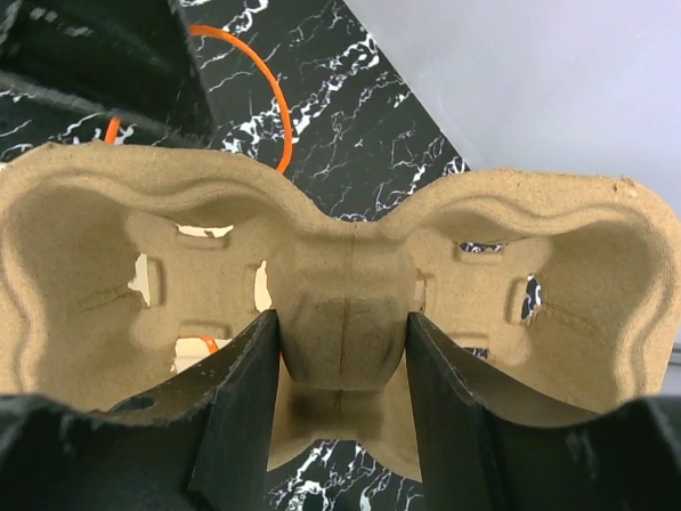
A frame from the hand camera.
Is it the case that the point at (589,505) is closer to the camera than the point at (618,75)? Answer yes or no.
yes

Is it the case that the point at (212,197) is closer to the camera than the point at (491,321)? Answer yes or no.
yes

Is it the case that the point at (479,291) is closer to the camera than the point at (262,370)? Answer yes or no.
no

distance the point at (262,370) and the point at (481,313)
It comes to 9cm.

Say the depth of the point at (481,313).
17cm, roughly.

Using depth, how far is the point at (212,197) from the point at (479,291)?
About 10cm.

